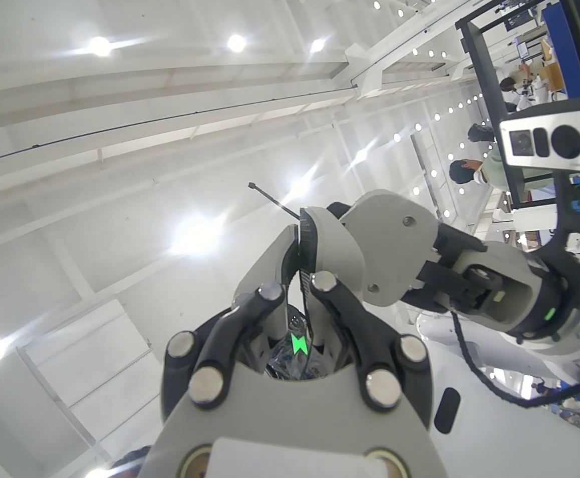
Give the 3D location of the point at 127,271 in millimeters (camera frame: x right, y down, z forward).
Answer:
(-3602, 729, 5327)

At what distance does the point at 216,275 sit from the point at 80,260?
2954 millimetres

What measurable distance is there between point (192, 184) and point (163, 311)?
3016 mm

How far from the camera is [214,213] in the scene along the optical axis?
581.8 centimetres

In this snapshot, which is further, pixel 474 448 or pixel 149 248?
pixel 149 248

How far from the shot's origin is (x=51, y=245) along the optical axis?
4821 millimetres

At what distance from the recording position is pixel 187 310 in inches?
220.75

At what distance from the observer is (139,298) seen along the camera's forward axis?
17.599 feet

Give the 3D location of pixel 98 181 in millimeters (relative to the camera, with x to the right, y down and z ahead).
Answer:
(-4260, -1273, 5128)

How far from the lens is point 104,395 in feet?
17.16

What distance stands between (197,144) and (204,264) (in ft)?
9.65

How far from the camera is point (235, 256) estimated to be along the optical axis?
5.88 metres

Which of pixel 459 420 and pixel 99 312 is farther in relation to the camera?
pixel 99 312

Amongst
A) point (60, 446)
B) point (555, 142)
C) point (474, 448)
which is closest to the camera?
point (555, 142)

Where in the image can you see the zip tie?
(270, 198)

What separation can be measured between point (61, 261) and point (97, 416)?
3563 millimetres

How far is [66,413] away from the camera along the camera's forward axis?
5077 mm

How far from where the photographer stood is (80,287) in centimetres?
503.3
